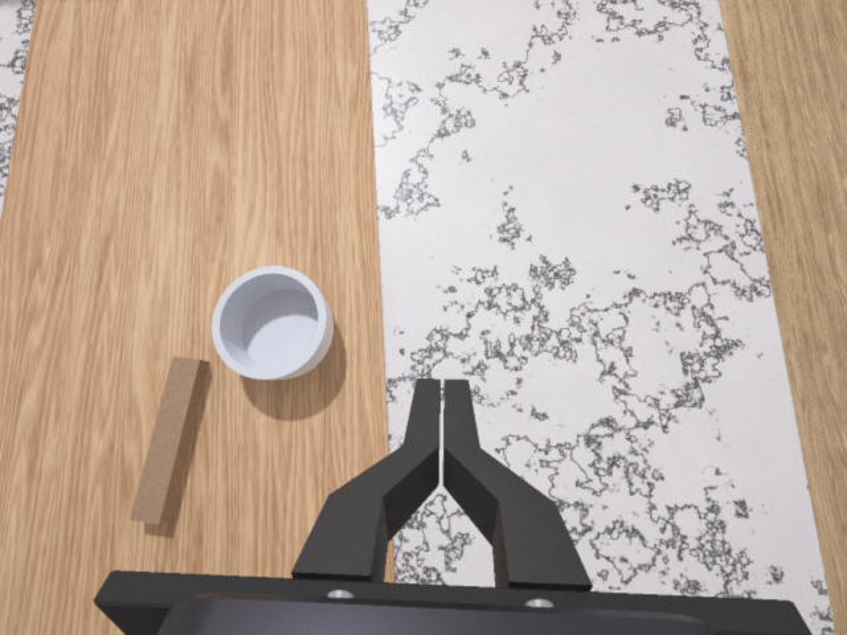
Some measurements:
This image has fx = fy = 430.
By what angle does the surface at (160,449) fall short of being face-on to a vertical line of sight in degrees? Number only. 0
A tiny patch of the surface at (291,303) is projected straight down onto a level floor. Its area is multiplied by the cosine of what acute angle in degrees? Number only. 0
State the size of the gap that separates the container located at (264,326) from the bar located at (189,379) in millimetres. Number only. 18
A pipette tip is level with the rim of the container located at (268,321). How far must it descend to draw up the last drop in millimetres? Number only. 23
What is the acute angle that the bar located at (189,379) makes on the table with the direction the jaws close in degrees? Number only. 84
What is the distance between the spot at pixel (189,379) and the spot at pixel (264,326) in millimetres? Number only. 50
